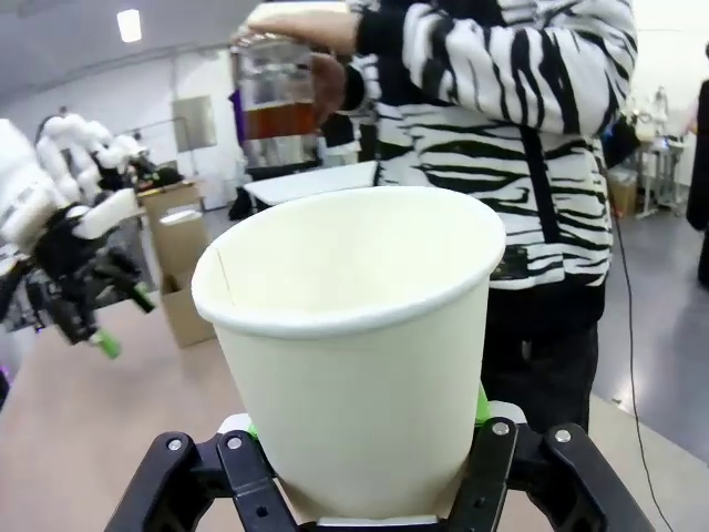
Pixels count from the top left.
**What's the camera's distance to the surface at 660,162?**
Approx. 3.53 m

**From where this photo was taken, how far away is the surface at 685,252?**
Approx. 2.55 m

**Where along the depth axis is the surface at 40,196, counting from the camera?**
Approx. 0.33 m

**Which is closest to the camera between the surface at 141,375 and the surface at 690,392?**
The surface at 141,375

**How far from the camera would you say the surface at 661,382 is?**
Approx. 1.38 m

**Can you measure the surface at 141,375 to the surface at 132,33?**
Approx. 4.48 m

